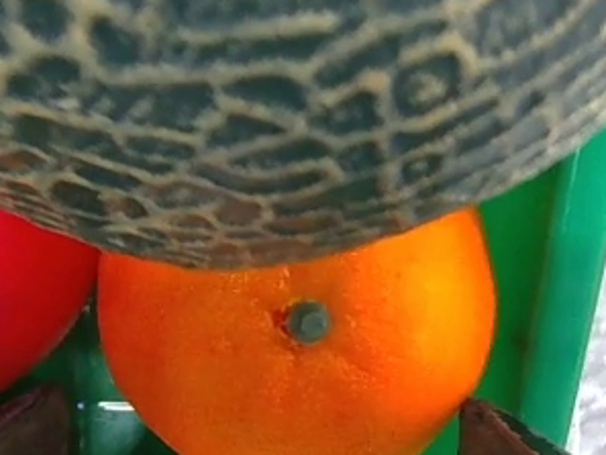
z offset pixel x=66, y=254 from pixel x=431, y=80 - 72 mm
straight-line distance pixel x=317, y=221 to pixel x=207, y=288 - 55 mm
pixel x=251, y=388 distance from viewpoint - 129 mm
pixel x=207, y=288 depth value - 126 mm
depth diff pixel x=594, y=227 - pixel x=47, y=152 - 70 mm
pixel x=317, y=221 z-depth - 75 mm
